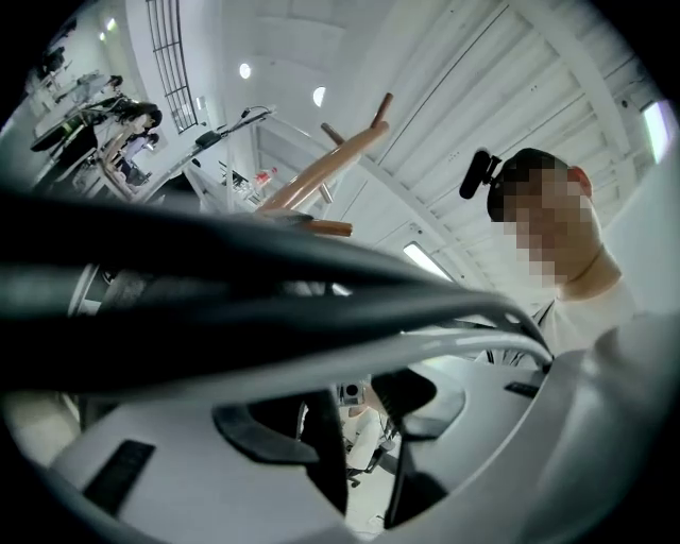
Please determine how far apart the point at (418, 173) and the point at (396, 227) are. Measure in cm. It comes to 89.8 centimetres.
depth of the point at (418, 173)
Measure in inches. Estimated at 56.4 inches.
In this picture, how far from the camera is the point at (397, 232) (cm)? 229.6 centimetres, roughly.
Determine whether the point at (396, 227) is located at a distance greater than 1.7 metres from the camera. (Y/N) Y
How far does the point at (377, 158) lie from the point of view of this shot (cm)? Approximately 154.1 centimetres.
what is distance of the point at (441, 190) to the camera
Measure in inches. Roughly 56.0 inches from the viewpoint.
